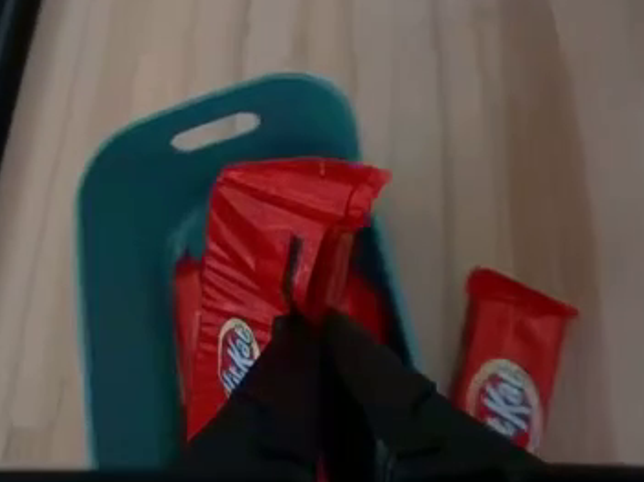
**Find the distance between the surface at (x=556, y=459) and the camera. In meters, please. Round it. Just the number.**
0.20

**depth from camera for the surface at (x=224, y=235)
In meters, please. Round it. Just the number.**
0.11

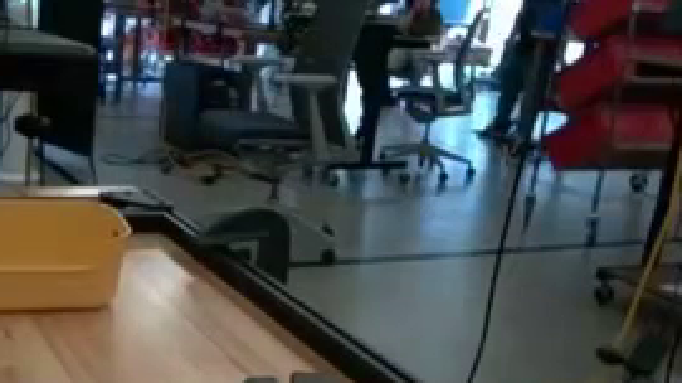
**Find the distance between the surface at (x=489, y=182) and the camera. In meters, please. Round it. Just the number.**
5.04

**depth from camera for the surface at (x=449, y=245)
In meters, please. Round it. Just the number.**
3.87

